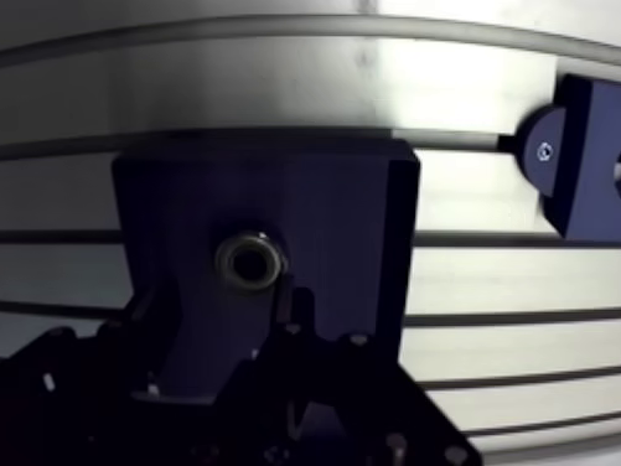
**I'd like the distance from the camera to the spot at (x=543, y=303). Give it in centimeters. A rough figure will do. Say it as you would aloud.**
twenty-four centimetres

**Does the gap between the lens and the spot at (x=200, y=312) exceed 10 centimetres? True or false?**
true

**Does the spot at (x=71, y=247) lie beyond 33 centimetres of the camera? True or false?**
false

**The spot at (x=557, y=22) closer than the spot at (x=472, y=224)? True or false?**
true

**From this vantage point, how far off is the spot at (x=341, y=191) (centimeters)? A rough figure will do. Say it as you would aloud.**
twenty-one centimetres

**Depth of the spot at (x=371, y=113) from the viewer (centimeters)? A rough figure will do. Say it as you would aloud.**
twenty centimetres

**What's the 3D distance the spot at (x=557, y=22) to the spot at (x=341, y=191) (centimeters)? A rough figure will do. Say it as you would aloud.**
thirteen centimetres

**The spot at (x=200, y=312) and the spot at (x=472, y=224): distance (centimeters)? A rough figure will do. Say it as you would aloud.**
fifteen centimetres

